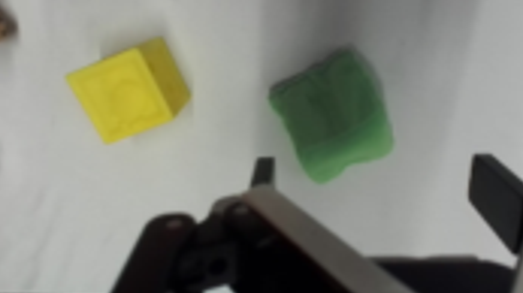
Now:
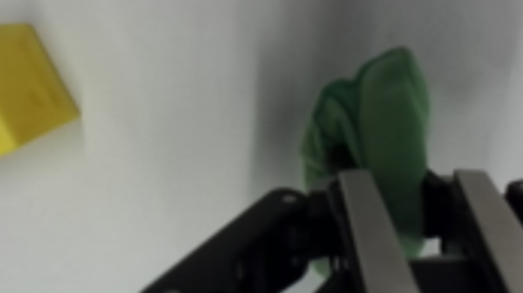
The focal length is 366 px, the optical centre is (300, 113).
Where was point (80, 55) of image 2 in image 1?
[193, 57]
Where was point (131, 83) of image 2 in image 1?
[226, 75]
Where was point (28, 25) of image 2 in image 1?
[161, 37]
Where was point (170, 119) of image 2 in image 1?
[251, 99]
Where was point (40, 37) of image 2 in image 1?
[168, 45]
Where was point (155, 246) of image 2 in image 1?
[237, 185]
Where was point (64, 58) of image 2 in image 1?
[183, 59]
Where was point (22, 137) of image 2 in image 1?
[174, 111]
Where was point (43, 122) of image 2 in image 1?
[178, 102]
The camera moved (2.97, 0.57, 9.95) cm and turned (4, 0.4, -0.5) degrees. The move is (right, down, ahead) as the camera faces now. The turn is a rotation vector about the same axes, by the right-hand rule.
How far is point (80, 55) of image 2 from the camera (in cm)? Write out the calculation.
Match in image 1: (193, 57)
Lens distortion: small
With the camera's turn undone = (193, 57) rotated by (-4, -0.4, 0.5) degrees = (191, 82)
Disparity in x = 191 - 80 = 111 px
Pixels from centre = 191 - 300 = -109 px
Depth = (focal length × move right - pixels from centre × move ahead) / disparity = (366 × 2.97 - (-109) × 9.95) / 111 = (1087.02 - (-1084.55)) / 111 = 2171.57 / 111 = 19.6 cm
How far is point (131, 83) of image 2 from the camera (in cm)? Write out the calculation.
Match in image 1: (226, 75)
Lens distortion: small
With the camera's turn undone = (226, 75) rotated by (-4, -0.4, 0.5) degrees = (224, 100)
Disparity in x = 224 - 131 = 93 px
Pixels from centre = 224 - 300 = -76 px
Depth = (focal length × move right - pixels from centre × move ahead) / disparity = (366 × 2.97 - (-76) × 9.95) / 93 = (1087.02 - (-756.2)) / 93 = 1843.22 / 93 = 19.8 cm
